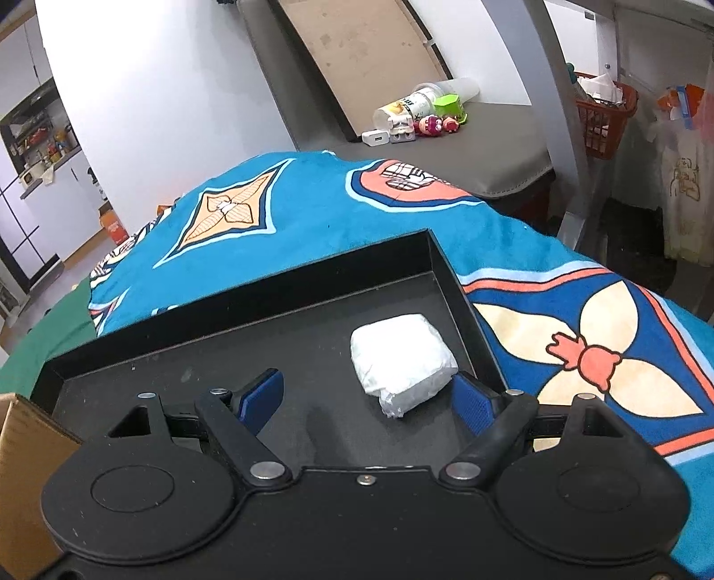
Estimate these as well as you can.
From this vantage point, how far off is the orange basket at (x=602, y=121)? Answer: Estimated at 27.4 cm.
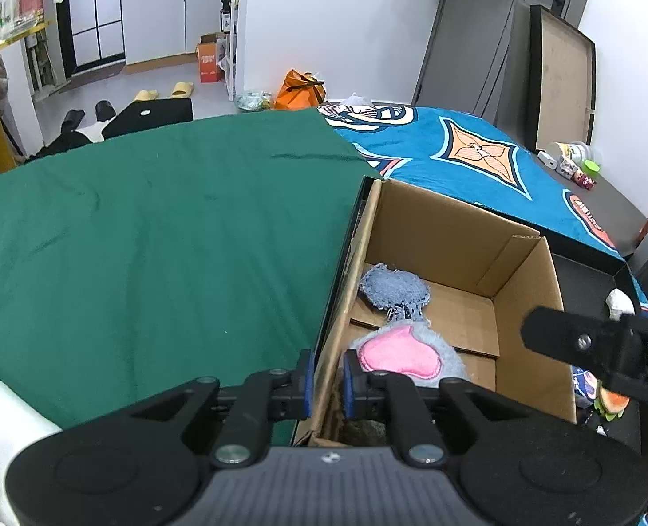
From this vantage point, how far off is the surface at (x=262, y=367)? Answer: Estimated at 23.1 cm.
